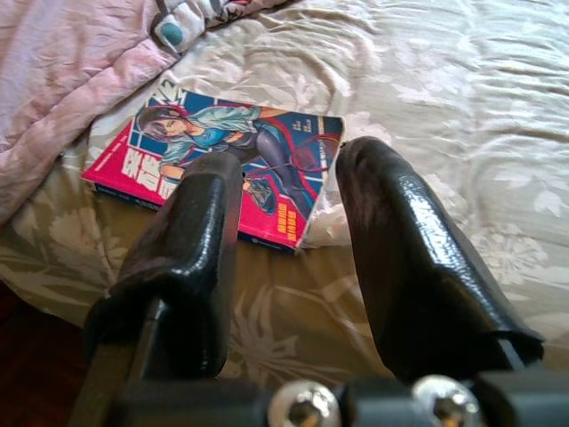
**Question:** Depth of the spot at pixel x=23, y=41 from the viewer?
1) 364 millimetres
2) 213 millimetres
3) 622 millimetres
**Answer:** 1) 364 millimetres

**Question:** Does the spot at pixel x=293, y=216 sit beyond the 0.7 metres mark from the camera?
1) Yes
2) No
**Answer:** 2) No

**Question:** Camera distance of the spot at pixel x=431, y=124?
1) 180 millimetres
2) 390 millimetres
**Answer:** 2) 390 millimetres

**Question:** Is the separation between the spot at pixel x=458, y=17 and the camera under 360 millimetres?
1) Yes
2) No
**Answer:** 2) No

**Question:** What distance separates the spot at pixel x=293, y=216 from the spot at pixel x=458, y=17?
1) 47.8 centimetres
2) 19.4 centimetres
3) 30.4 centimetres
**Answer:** 1) 47.8 centimetres

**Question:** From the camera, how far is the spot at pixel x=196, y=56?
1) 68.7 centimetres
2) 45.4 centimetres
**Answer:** 2) 45.4 centimetres

